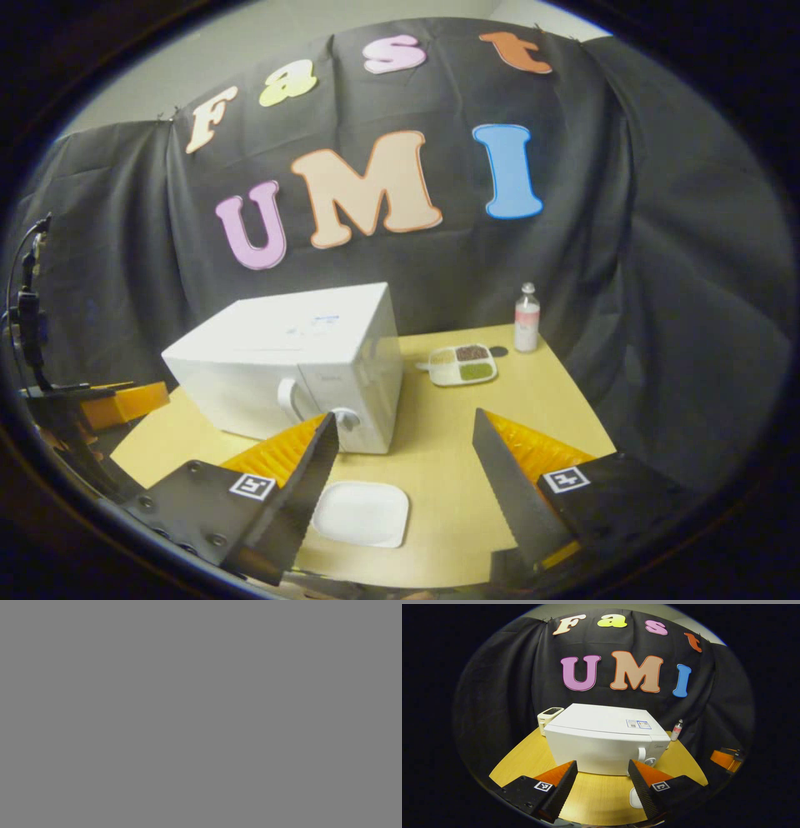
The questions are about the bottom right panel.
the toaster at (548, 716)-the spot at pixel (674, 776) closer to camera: the spot at pixel (674, 776)
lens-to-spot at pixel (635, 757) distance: 0.28 meters
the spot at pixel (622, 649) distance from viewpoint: 0.54 meters
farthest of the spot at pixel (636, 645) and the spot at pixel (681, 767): the spot at pixel (636, 645)
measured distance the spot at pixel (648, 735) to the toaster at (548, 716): 0.56 meters
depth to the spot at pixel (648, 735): 0.27 meters
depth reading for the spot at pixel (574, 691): 0.71 meters
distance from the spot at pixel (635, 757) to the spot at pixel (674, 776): 0.30 meters
